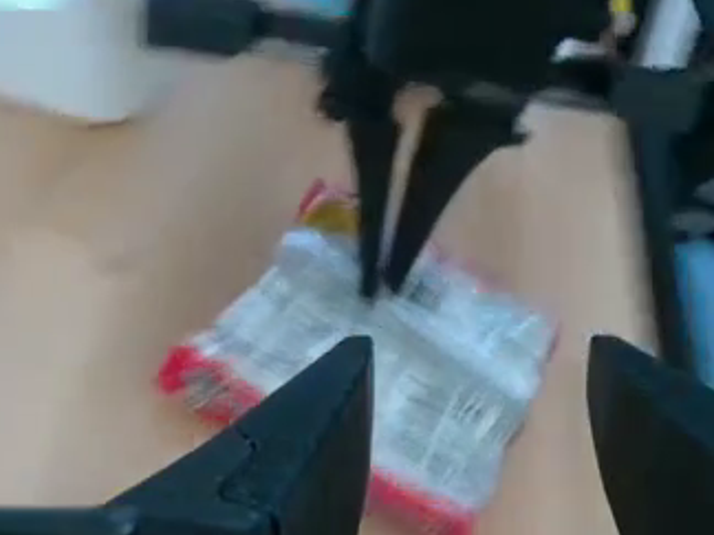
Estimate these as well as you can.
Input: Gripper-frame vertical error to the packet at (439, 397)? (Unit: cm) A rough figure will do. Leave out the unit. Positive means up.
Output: -10
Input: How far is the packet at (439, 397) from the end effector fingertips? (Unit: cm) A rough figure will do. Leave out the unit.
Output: 17
